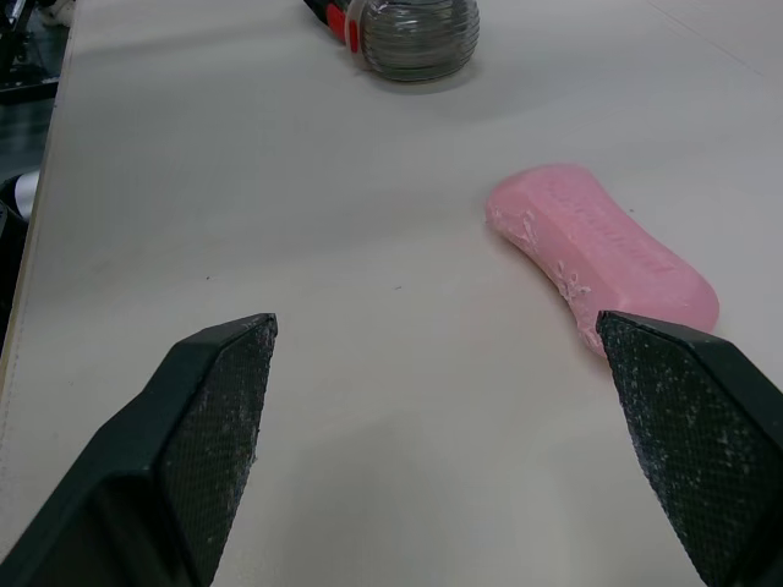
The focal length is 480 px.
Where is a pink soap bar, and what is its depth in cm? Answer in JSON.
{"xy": [553, 210], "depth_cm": 17.6}
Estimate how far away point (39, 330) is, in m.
0.184
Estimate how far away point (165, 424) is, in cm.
5.9
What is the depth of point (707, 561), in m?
0.069
